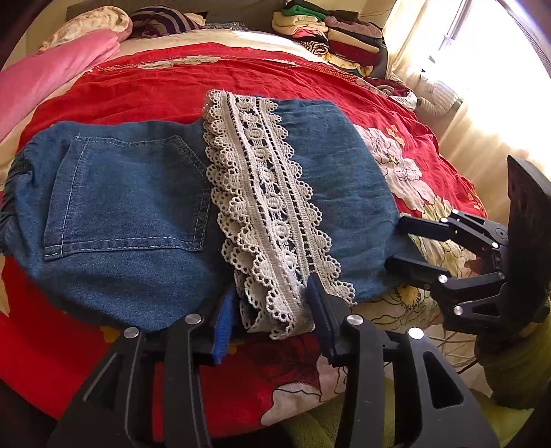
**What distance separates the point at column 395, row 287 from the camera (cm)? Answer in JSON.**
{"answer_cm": 15.7}

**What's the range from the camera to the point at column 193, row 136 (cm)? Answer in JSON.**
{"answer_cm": 14.8}

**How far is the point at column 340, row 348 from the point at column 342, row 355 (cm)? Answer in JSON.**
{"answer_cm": 0.3}

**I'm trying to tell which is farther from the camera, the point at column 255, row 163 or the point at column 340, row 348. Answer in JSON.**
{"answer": "point at column 255, row 163"}

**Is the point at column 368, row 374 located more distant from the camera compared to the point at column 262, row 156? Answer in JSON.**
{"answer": false}

